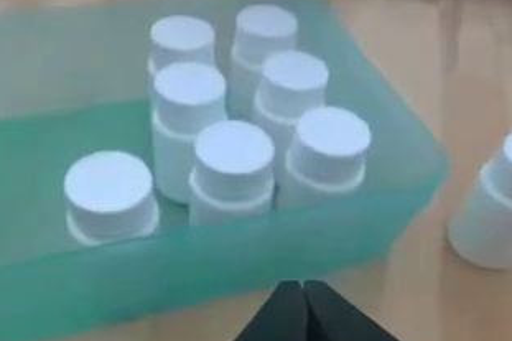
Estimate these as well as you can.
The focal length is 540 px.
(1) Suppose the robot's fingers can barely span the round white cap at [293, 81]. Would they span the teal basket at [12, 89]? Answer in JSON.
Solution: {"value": "no"}
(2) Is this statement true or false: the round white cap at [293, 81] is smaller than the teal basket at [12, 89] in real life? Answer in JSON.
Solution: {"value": "true"}
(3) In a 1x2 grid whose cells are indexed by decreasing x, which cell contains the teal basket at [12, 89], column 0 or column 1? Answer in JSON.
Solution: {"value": "column 1"}
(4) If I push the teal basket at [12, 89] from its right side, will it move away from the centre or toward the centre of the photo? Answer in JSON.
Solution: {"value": "away from the centre"}
